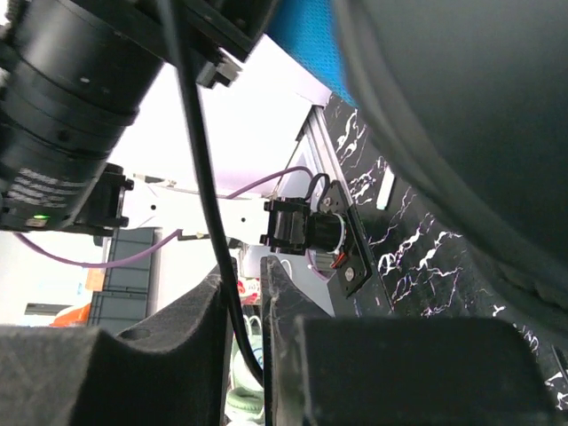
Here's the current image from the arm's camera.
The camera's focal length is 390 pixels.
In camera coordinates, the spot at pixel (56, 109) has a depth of 15.1 cm.
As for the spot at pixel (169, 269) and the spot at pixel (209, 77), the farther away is the spot at pixel (169, 269).
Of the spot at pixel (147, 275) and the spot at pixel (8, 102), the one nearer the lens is the spot at pixel (8, 102).
